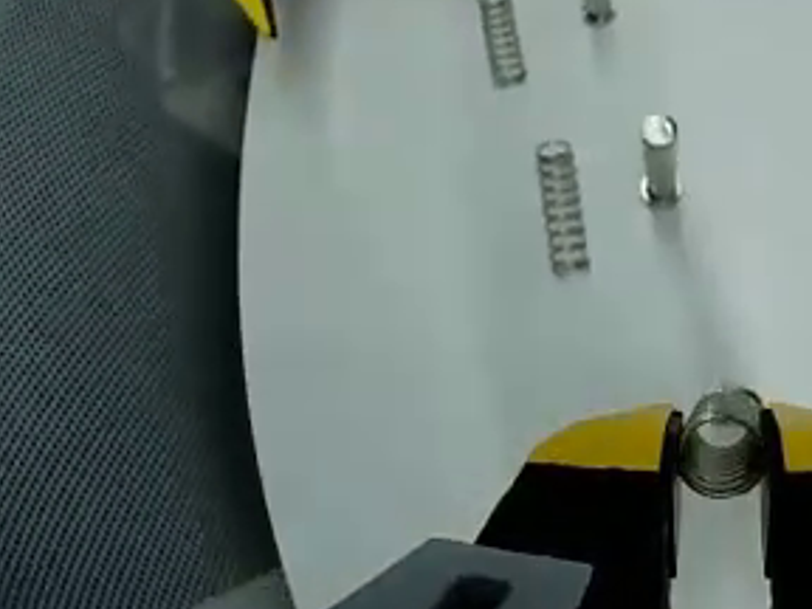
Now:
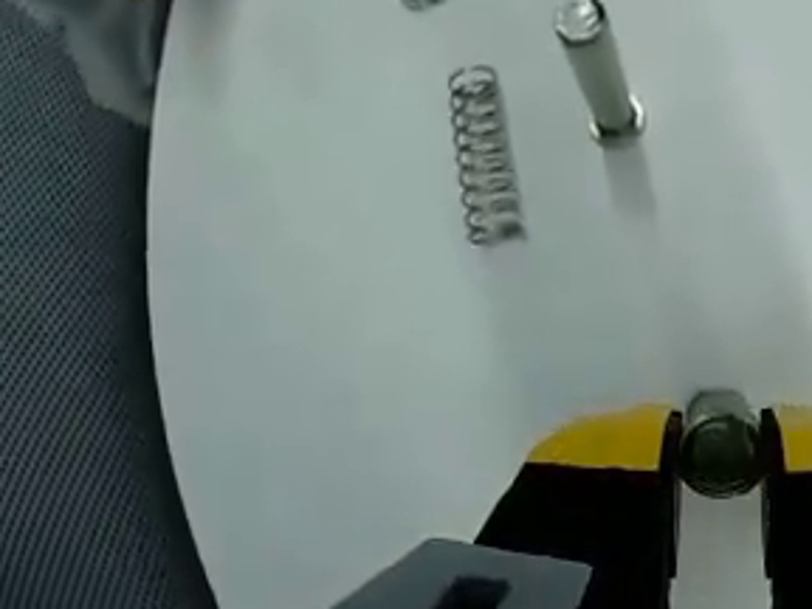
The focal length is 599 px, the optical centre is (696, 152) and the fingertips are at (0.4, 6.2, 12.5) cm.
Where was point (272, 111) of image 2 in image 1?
[370, 154]
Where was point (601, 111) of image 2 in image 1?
[654, 182]
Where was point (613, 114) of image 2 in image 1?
[661, 184]
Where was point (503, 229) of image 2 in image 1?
[576, 263]
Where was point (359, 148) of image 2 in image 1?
[456, 194]
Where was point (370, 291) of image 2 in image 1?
[466, 309]
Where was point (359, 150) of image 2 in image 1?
[456, 196]
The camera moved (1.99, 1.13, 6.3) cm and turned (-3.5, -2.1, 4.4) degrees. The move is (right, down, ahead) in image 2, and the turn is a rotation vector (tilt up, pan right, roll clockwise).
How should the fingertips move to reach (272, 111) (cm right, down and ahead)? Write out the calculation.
In image 1: (370, 154)
Lens distortion: too large to triangulate
Depth ≈ 18.0 cm
Right of the camera ≈ -15.7 cm
Down from the camera ≈ -1.5 cm
From the fingertips = (right, down, depth) − fingertips = (-15.7, -1.5, 18.0) − (0.4, 6.2, 12.5) = (-16.1, -7.7, 5.5) cm
Between the fingers? no
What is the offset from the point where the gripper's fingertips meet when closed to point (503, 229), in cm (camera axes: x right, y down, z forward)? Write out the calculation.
In image 1: (576, 263)
Lens distortion: small
Corrected for the turn = (576, 263) rotated by (3.5, 2.1, -4.4) degrees = (607, 233)
Disparity in x = 607 − 503 = 104 px
Pixels from centre = 607 − 696 = -89 px
Depth = (focal length × move right − pixels from centre × move ahead) / disparity = (599 × 1.99 − (-89) × 6.3) / 104 = (1192.01 − (-560.7)) / 104 = 1752.71 / 104 = 16.9 cm
Right of the camera ≈ -5.6 cm
Down from the camera ≈ 2.3 cm
From the fingertips = (right, down, depth) − fingertips = (-5.6, 2.3, 16.9) − (0.4, 6.2, 12.5) = (-6.0, -3.9, 4.4) cm
Between the fingers? no
